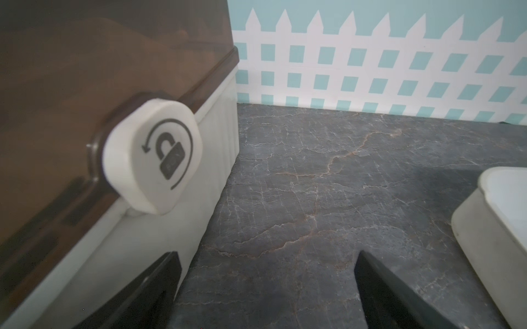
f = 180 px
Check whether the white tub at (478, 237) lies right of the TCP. yes
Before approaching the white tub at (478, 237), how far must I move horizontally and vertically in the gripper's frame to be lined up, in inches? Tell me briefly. It's 7.7 inches to the right and 1.9 inches down.
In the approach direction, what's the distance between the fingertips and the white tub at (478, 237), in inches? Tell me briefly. 2.3 inches in the pointing direction.
